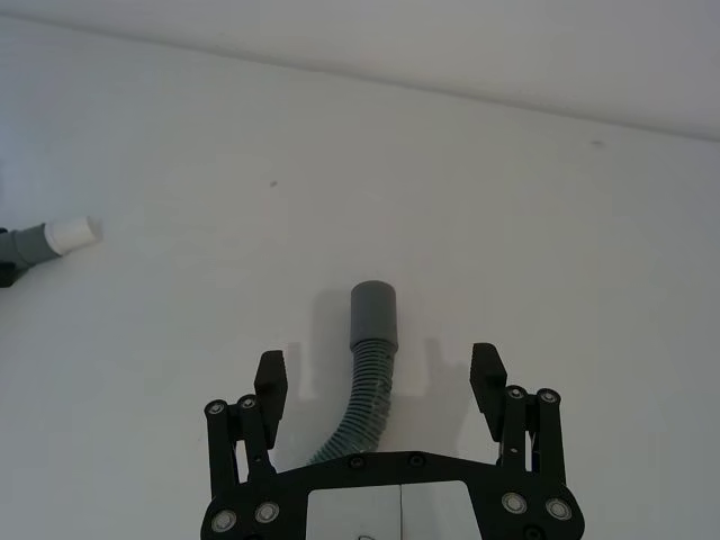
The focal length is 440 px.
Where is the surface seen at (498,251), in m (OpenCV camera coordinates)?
(0.099, -0.013, 0.308)

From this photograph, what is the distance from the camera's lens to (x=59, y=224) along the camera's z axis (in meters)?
0.321

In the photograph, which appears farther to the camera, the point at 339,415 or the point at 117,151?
the point at 117,151

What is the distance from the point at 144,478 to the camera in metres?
0.246

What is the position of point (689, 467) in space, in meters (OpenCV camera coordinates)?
(0.180, 0.107, 0.238)

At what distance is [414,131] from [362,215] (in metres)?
0.094

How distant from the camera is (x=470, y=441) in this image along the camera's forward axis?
0.812 feet

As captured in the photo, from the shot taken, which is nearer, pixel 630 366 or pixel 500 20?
pixel 630 366

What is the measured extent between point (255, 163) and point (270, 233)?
0.229 ft

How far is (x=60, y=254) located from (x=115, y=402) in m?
0.126

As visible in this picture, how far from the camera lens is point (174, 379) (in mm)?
277

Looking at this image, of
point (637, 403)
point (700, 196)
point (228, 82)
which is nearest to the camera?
point (637, 403)

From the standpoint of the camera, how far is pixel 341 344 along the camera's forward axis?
0.282 metres

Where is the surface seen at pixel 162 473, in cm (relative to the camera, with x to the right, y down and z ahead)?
(-10.9, 11.4, 24.8)

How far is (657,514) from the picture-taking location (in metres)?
0.227

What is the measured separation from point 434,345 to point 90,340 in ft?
0.746

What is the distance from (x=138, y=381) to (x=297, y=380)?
3.98 inches

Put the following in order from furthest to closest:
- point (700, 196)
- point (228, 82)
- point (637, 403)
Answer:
point (228, 82)
point (700, 196)
point (637, 403)

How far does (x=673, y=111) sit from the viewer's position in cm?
35.9

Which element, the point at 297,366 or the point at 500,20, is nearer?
the point at 297,366

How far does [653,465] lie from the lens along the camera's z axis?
239 millimetres

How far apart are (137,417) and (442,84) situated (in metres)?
0.366

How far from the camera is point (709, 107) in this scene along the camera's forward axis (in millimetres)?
348
